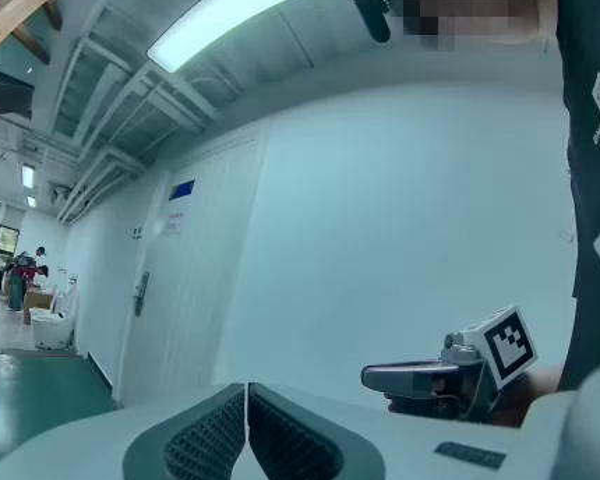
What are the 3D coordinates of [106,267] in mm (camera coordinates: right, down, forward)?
(-2068, 214, 1679)

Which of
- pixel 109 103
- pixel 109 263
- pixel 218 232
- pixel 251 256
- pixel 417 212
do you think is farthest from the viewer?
pixel 109 263

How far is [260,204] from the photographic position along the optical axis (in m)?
1.02

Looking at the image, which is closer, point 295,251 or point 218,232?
point 295,251

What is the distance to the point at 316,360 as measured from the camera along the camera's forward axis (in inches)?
25.97

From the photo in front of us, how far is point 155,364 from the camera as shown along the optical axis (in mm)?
946

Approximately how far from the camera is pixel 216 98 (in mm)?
1519

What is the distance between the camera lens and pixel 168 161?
170.2 cm

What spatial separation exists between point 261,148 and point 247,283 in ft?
2.47

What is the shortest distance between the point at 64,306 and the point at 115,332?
83.44 inches

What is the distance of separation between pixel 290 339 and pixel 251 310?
0.21m

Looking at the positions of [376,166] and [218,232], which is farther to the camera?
[218,232]

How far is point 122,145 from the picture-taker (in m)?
1.73

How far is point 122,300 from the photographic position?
132.5 centimetres

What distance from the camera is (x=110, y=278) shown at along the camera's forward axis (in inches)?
60.88

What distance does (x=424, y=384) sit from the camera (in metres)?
0.18

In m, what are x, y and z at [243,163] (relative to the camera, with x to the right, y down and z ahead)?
(-0.309, -0.449, 1.192)

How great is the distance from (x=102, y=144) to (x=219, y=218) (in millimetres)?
2006

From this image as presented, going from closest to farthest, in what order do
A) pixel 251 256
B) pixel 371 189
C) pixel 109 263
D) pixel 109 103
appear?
pixel 371 189, pixel 251 256, pixel 109 103, pixel 109 263

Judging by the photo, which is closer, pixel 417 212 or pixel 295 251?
pixel 417 212

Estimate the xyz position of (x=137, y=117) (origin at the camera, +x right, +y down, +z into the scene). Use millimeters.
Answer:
(-1299, -1137, 1404)

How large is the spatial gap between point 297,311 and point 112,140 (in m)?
2.33

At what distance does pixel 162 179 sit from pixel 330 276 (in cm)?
165.4
